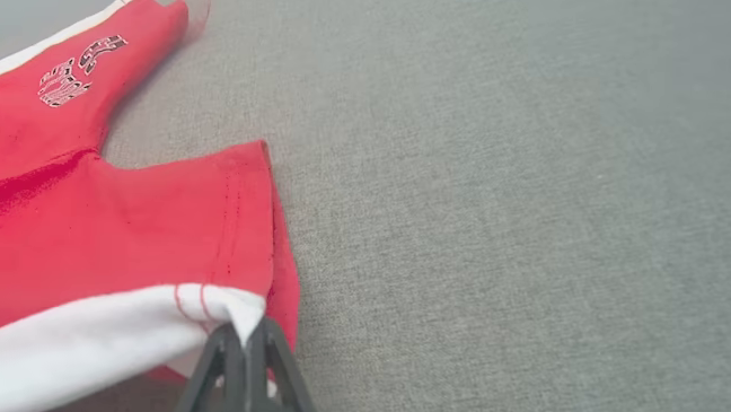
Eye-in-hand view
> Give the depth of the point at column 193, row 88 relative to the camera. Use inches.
~11.2 inches
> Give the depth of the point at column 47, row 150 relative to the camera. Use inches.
~9.7 inches
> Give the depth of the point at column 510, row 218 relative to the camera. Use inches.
~7.6 inches
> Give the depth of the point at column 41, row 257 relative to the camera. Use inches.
~7.3 inches
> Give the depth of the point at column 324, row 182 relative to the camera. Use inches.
~8.6 inches
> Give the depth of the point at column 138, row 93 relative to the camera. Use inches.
~11.5 inches
